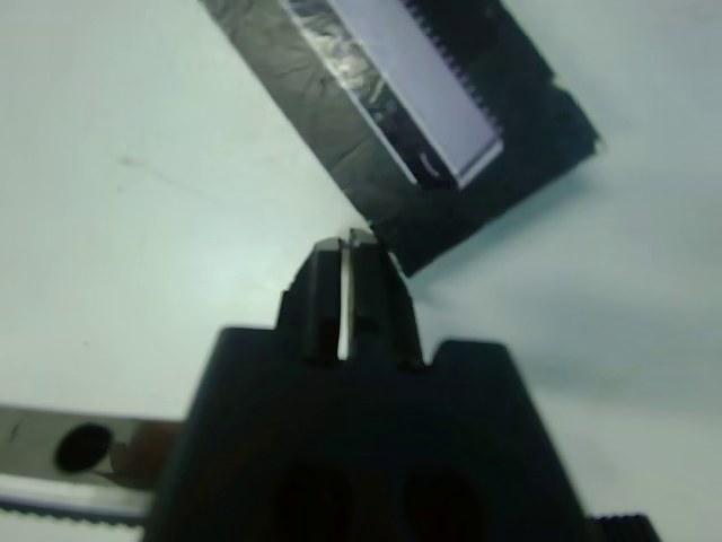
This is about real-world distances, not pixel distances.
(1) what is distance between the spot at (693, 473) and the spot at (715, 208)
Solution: 11.0cm.
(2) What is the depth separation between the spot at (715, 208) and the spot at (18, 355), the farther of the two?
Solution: 7.5cm.
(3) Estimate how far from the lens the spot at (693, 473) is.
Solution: 12.9cm.
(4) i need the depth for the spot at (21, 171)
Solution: 14.9cm.
